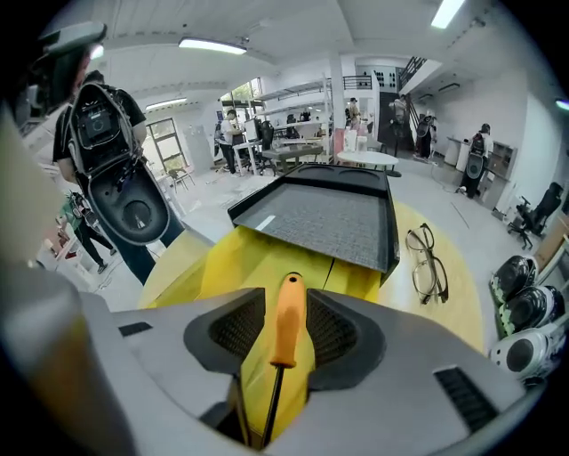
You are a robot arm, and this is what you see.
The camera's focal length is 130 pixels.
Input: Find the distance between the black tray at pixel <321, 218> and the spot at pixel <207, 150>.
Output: approx. 687.3 cm
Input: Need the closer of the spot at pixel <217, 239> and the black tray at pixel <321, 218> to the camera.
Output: the black tray at pixel <321, 218>
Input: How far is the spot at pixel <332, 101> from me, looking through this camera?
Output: approx. 231.2 cm
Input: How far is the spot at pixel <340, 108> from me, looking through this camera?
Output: approx. 227.2 cm
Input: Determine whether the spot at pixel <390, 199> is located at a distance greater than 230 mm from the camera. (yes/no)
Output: no
